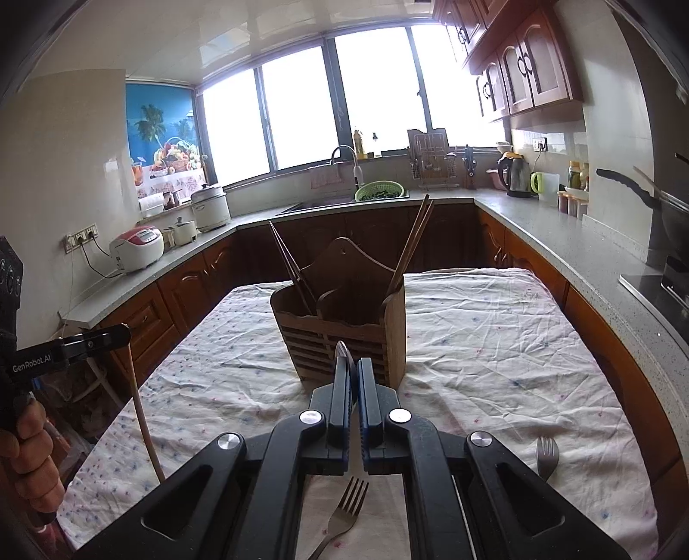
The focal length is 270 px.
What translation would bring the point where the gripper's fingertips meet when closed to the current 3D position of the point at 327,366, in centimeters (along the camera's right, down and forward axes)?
(-3.0, 5.2, 19.7)

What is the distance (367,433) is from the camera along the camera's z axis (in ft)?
0.242

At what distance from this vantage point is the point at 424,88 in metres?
1.520

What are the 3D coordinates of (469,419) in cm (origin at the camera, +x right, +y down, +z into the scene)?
(13.6, 14.1, 25.9)

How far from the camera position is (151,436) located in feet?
0.891

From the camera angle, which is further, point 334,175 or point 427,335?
point 334,175

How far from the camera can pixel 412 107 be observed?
1.628m

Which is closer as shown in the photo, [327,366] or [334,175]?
[327,366]

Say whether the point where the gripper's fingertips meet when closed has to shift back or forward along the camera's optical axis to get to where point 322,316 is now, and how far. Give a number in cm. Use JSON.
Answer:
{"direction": "forward", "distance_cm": 15.4}

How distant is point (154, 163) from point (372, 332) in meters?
2.220

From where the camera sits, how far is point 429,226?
1.330 m

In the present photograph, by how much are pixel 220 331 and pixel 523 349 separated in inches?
22.45

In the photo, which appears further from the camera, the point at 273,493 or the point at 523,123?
the point at 523,123

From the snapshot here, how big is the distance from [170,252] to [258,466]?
1.590 m

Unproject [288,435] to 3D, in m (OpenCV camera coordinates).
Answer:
(-0.018, 0.040, 0.068)

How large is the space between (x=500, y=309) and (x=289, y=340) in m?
0.367

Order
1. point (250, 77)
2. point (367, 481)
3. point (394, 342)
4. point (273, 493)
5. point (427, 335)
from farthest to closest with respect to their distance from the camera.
1. point (250, 77)
2. point (427, 335)
3. point (394, 342)
4. point (367, 481)
5. point (273, 493)

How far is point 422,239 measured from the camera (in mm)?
1374

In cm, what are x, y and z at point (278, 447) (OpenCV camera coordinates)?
(-2.0, 4.2, 6.3)

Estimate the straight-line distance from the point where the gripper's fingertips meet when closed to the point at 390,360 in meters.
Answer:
0.161

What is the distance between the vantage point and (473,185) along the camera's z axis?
147.6 cm

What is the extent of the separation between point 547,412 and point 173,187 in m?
2.478

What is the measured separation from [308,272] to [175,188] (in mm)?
2150

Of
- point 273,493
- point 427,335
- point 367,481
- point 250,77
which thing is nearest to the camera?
point 273,493

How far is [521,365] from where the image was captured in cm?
30.6

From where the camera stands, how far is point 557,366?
28.0 cm

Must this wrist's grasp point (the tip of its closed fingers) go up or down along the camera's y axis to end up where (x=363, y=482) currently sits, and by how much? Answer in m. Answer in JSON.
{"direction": "down", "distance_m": 0.143}
